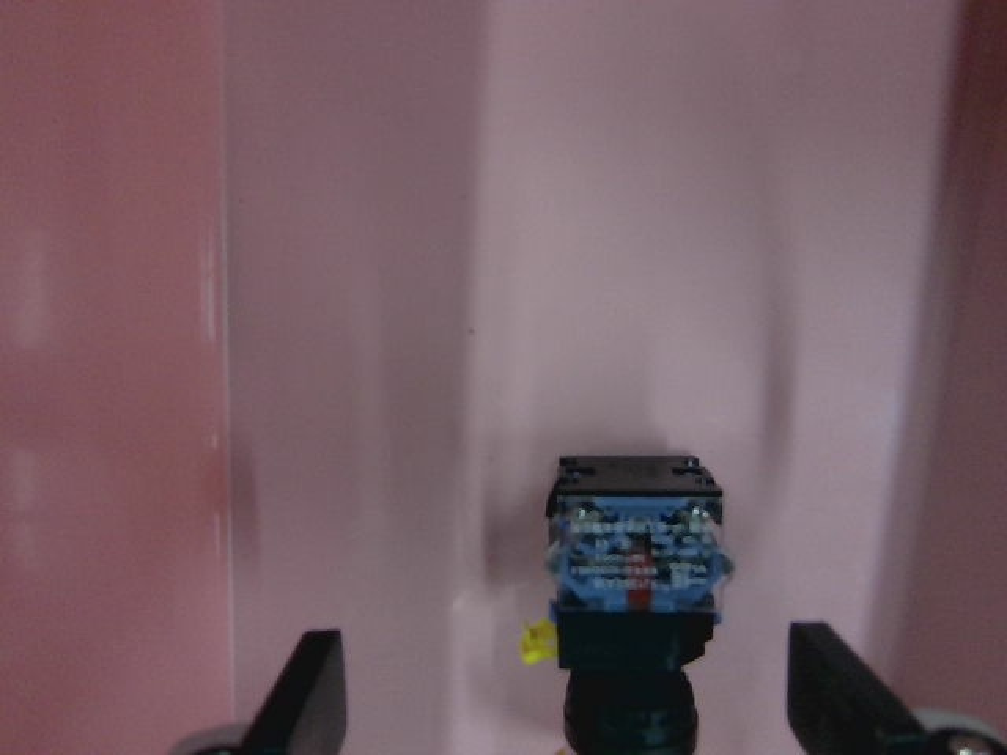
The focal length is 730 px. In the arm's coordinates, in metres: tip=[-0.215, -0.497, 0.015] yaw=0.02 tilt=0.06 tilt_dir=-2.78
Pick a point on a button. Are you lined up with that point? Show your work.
Button: at (638, 576)
Spot straight below the gripper: (560, 642)
Gap right in the image ≈ 0.015 m
Gap up in the image ≈ 0.022 m
Image right, in the arm's axes = (cos(yaw), sin(yaw)) = (cos(0.02), sin(0.02)) = (1.000, 0.020)
Image up, in the arm's axes = (-sin(yaw), cos(yaw)) = (-0.020, 1.000)
Move = gap right * image right + gap up * image up = 0.015 * (1.000, 0.020) + 0.022 * (-0.020, 1.000) = (0.015, 0.022) m
New position = tip + move = (-0.215, -0.497) + (0.015, 0.022) = (-0.200, -0.475) m
Distance to move = sqrt(0.015^2 + 0.022^2) = 0.027 m
Lined up (within 0.02 m)? 0.027 >= 0.02, so no
